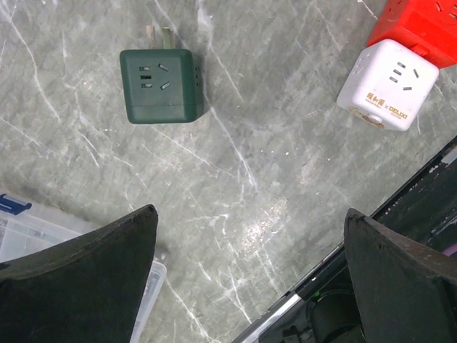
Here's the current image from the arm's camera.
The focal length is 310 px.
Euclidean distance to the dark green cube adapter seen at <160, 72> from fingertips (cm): 15
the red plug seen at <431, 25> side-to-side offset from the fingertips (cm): right by 13
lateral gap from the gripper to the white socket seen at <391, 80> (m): right by 0.11
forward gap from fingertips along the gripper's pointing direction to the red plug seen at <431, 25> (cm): 16
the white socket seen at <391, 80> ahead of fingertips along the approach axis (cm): 14
